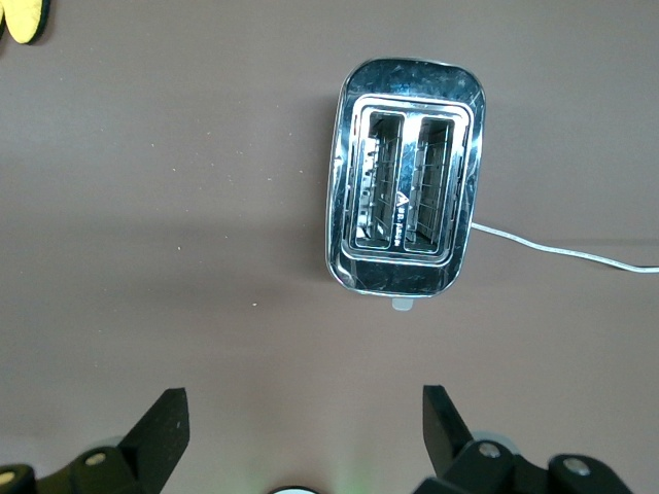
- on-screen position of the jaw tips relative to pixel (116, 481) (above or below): above
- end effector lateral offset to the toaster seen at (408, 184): right by 9.3 centimeters
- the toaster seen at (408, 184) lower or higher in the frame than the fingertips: higher
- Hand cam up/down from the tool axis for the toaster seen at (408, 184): up
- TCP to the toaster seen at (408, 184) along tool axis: 26.7 centimeters
